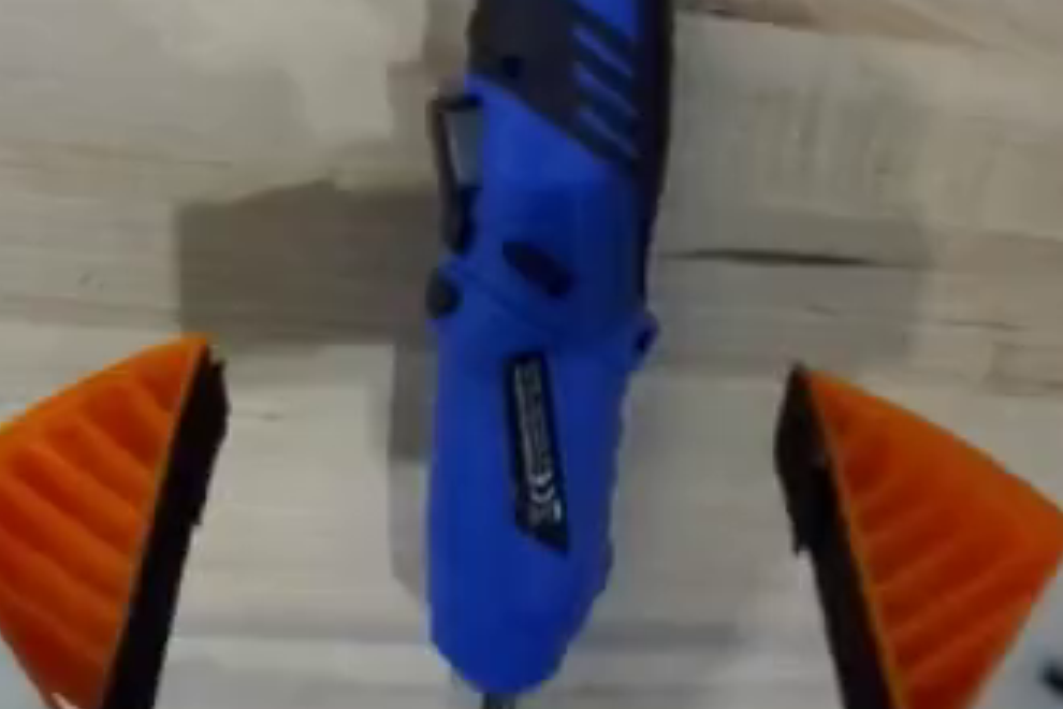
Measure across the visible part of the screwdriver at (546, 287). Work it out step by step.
Physical size ≈ 5.0 cm
Endpoints: (433, 284), (645, 291)
Size in the image = sqrt((645 - 433)^2 + (291 - 284)^2) = 212 px
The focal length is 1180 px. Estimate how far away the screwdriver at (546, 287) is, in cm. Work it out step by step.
Depth = focal length * physical size / size in the image = 1180 * 5.0 / 212 = 27.8 cm
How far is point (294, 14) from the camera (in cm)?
28.3
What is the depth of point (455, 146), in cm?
27.1
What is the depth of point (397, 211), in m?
0.30
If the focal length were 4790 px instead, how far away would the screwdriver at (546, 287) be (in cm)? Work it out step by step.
Depth = focal length * physical size / size in the image = 4790 * 5.0 / 212 = 113.0 cm
